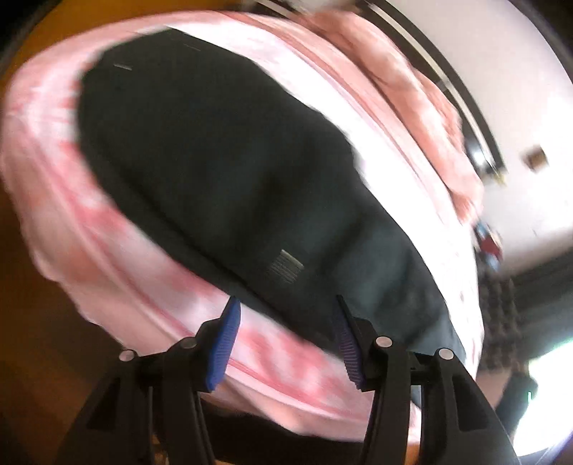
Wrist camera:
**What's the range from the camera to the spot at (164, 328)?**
12.7 cm.

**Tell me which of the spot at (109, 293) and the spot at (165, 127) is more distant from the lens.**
The spot at (165, 127).

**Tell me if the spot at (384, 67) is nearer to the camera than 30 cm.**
No.

